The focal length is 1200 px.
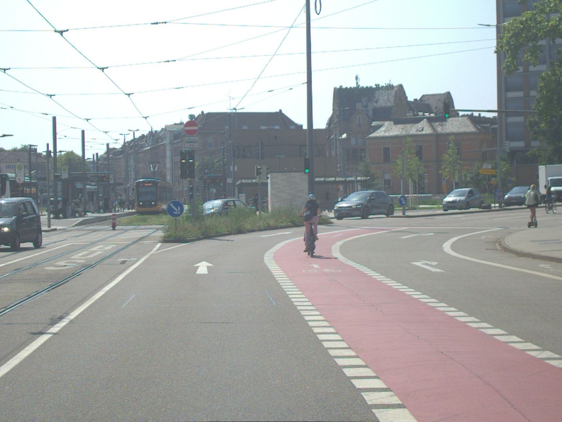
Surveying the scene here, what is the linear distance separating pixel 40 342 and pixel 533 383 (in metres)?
5.53

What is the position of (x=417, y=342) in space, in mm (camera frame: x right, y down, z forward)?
(1444, 1378, 12756)

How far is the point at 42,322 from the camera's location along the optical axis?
592 inches

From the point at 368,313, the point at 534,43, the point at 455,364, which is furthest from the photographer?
the point at 534,43

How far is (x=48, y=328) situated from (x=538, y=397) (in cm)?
708

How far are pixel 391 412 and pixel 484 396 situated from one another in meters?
0.94

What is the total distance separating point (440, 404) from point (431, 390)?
373 millimetres

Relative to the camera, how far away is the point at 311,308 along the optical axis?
54.6 ft

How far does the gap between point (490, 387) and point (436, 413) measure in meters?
1.28

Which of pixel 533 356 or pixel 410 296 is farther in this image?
pixel 410 296

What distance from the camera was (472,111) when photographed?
58137mm

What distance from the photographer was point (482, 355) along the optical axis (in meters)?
11.6

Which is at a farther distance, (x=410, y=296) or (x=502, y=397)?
(x=410, y=296)

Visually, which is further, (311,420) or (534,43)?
(534,43)

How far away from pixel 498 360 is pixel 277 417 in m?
3.37

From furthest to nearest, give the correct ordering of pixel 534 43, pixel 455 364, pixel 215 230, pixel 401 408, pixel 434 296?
pixel 534 43 > pixel 215 230 > pixel 434 296 > pixel 455 364 > pixel 401 408

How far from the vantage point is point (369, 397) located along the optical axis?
9045mm

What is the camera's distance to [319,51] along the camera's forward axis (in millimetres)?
58836

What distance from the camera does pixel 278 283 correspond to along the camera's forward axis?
21.9m

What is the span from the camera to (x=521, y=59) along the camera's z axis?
52.7 m

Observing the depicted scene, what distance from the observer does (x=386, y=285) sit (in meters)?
21.1

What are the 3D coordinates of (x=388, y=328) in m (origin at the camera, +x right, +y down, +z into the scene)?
(1.26, 1.37, 14.09)

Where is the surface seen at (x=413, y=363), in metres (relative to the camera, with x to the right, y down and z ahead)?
(1.22, 1.39, 11.07)
